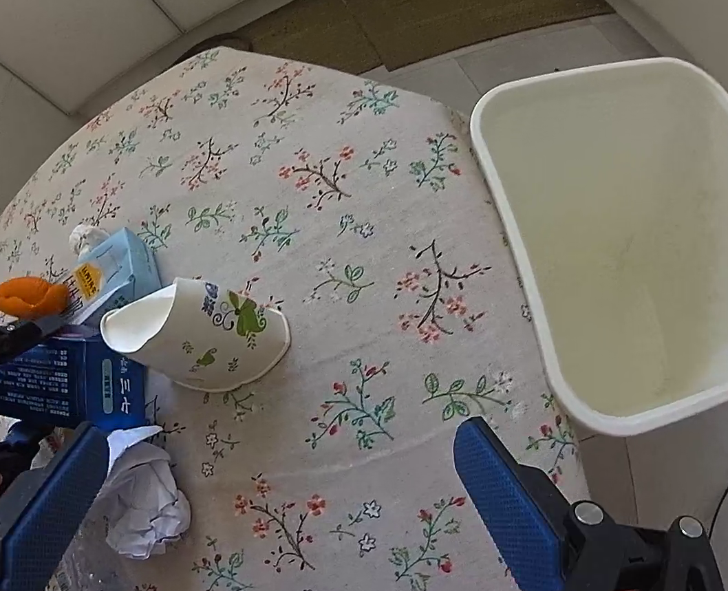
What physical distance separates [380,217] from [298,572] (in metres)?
0.206

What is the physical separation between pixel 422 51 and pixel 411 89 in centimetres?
9.7

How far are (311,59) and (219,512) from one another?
0.765 m

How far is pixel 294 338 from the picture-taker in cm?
23.7

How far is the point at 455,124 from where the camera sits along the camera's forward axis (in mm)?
276

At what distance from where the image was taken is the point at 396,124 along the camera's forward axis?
10.73 inches

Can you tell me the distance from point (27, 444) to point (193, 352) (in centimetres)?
14.5

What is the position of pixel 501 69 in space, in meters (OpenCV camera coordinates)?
(0.235, -0.354, 0.585)

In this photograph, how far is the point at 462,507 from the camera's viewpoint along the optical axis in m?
0.181

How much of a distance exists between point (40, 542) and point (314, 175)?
25.7cm

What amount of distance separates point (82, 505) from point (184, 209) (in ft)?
0.873

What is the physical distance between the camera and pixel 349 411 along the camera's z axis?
21.4 cm

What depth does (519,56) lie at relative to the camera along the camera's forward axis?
23.04 inches

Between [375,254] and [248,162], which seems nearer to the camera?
[375,254]

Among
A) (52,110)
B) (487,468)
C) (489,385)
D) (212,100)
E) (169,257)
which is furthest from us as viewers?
(52,110)

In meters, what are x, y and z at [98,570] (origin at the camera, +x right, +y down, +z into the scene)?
(-0.182, 0.203, 0.214)

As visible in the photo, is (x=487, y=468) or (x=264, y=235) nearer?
(x=487, y=468)

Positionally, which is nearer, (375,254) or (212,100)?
(375,254)

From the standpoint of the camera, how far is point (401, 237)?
0.786 feet

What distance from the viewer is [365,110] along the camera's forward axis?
0.289 metres

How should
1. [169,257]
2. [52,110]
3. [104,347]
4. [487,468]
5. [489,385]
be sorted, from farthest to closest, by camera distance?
[52,110], [169,257], [104,347], [489,385], [487,468]

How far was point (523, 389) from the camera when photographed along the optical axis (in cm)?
19.1

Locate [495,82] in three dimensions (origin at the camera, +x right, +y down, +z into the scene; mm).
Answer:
(218, -324, 580)
